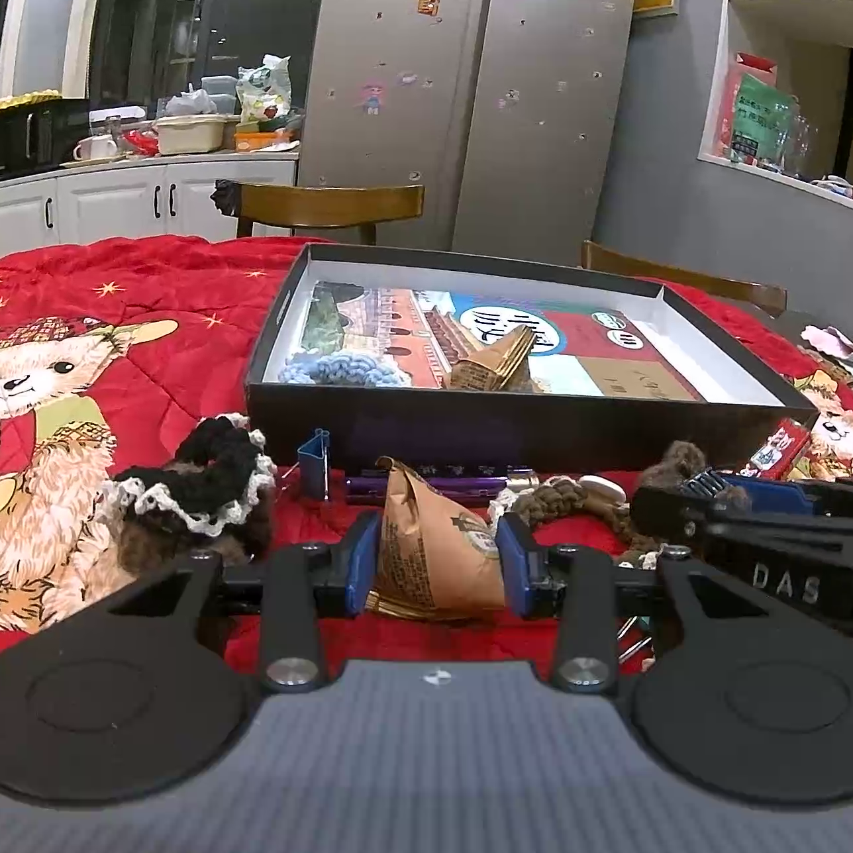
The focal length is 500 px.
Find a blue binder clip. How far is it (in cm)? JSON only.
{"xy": [313, 456], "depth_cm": 18.8}
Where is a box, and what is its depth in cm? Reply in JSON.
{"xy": [408, 424], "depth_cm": 20.1}
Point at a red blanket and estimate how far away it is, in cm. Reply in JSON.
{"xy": [70, 367], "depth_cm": 24.5}
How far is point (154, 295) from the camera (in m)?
0.347
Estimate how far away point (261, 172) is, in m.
1.452
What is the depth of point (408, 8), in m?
0.994
